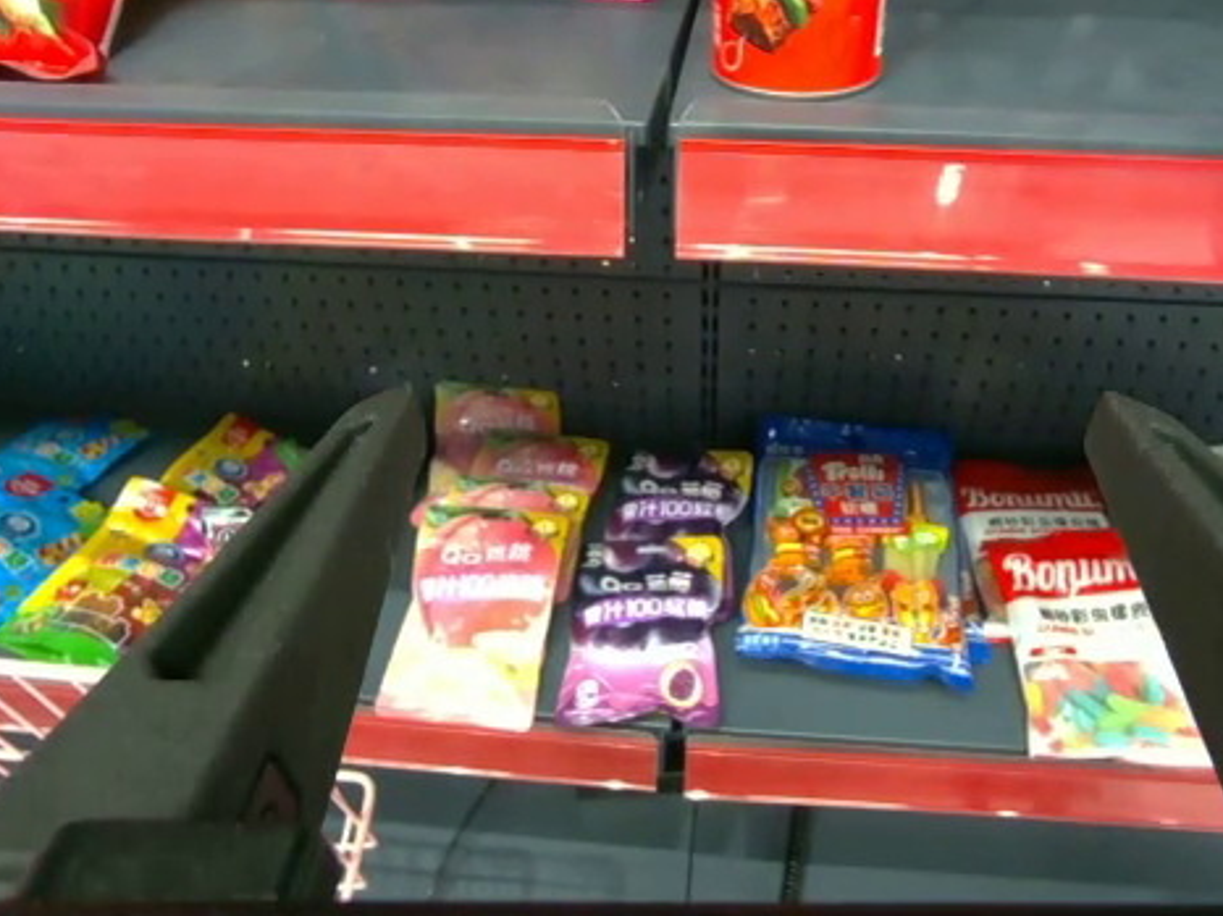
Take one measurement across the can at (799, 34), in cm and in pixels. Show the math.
Actual size ≈ 6.1 cm
Edges: (715, 34), (883, 34)
Size in the image = 883 − 715 = 168 px
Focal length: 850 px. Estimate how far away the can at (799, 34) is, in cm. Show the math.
Distance = focal length × actual size ÷ size in the image = 850 × 6.1 ÷ 168 = 30.9 cm
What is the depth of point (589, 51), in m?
0.344
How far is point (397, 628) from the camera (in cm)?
62.1
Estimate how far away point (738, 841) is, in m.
0.910
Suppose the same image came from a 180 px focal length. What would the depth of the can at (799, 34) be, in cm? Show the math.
Distance = focal length × actual size ÷ size in the image = 180 × 6.1 ÷ 168 = 6.5 cm
